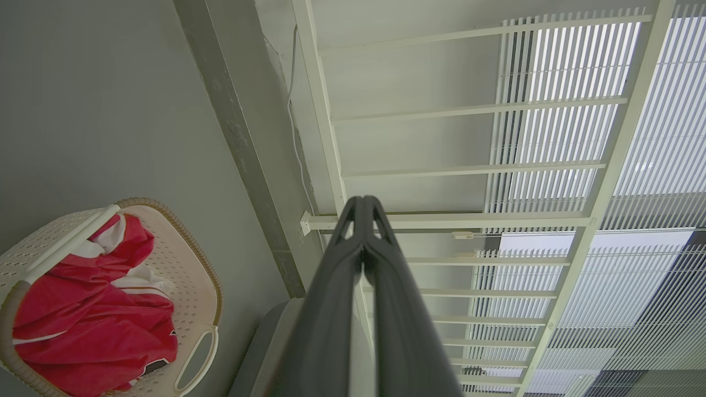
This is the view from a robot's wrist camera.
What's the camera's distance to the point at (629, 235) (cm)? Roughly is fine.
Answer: 104 cm
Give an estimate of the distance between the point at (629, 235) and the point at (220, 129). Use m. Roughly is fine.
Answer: 1.54 m
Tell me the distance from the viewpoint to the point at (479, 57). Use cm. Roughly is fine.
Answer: 87 cm
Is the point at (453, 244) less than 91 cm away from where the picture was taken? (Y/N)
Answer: N
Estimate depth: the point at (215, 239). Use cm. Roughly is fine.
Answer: 67 cm
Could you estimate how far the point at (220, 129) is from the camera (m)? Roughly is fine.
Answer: 0.71 m
